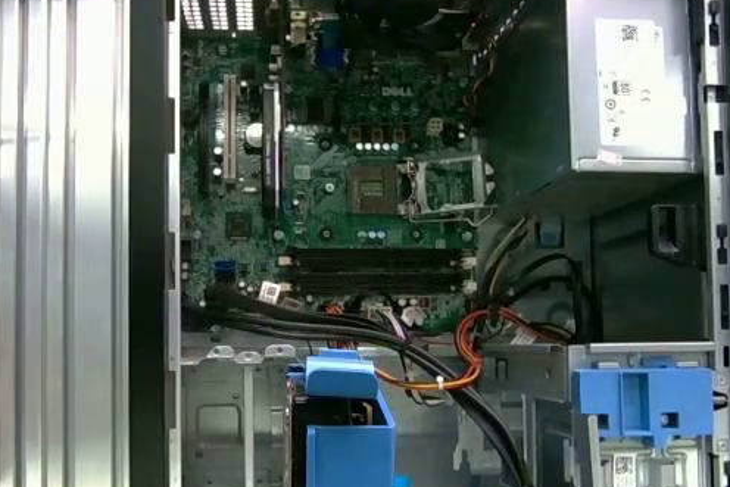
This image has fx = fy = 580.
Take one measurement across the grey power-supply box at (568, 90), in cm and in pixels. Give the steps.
Real size ≈ 15.2 cm
Opposite edges: (483, 96), (693, 82)
Size in pixels = √((693 - 483)² + (96 - 82)²) = 210 px
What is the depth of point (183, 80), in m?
0.474
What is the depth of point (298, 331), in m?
0.404
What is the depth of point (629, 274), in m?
0.448
